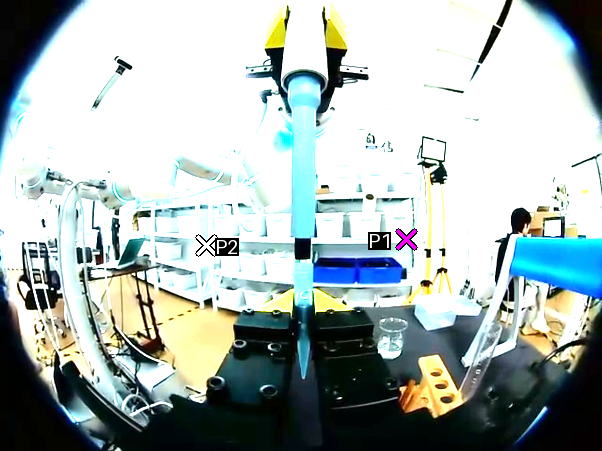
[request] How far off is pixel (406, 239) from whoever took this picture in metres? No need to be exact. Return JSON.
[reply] {"value_m": 1.6}
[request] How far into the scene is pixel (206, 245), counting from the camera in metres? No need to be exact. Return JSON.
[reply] {"value_m": 2.6}
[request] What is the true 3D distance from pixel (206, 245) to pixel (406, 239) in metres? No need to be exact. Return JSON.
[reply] {"value_m": 2.5}
